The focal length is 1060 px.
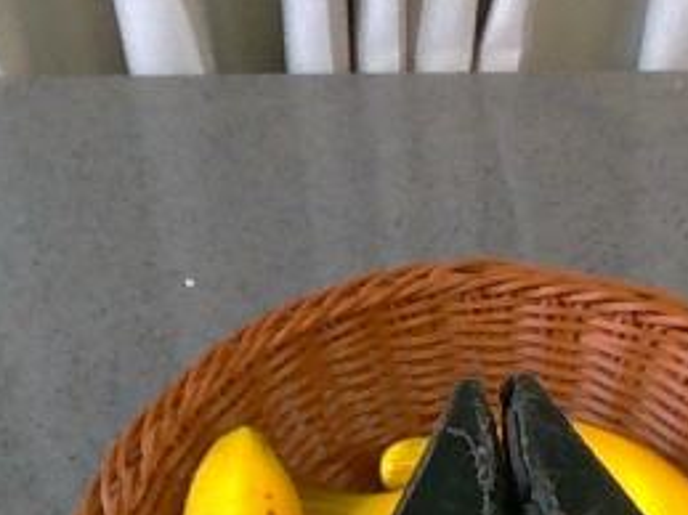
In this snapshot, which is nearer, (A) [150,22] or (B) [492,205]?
(B) [492,205]

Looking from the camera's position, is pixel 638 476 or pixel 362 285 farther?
pixel 362 285

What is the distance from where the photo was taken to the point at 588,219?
1.697ft

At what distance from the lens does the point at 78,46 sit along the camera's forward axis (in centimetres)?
69.8

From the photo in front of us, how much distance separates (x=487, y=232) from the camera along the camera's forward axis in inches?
20.24

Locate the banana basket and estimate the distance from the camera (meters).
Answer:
(490, 293), 0.377 meters

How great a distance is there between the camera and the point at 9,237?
0.53m

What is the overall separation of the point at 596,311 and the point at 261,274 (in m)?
0.18

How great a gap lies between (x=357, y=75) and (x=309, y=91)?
0.111 ft

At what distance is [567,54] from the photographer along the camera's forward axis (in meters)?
0.64

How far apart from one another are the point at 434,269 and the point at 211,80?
31.3cm

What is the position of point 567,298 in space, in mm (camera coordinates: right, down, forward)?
(79, 14, 370)

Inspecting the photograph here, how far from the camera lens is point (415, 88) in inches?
24.78

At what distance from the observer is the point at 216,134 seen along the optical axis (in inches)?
23.66

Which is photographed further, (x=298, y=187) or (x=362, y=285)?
(x=298, y=187)

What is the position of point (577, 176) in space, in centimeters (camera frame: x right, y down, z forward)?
(12.3, -4.3, 54.8)

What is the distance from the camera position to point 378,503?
333mm

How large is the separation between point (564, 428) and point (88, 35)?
65.0cm
